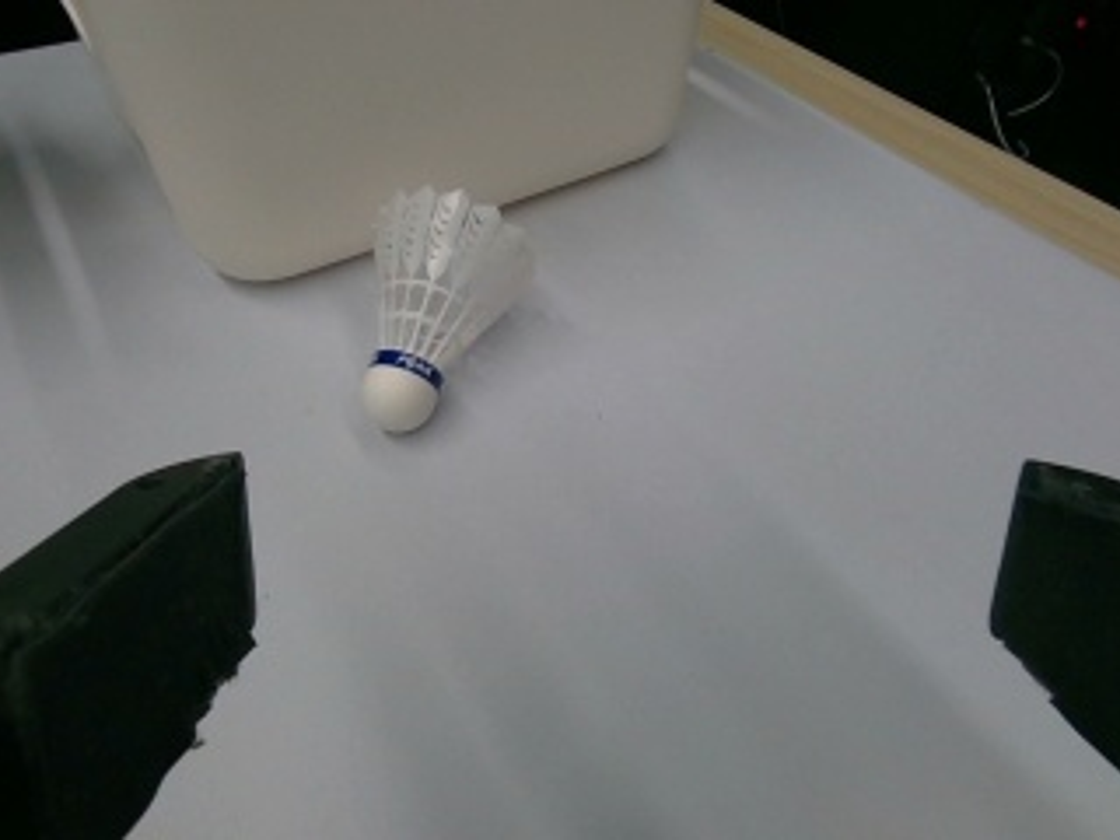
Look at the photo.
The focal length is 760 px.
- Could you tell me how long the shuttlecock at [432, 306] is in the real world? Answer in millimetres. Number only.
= 76
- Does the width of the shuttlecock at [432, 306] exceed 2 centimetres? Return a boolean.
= True
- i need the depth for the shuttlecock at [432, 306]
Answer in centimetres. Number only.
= 26.1
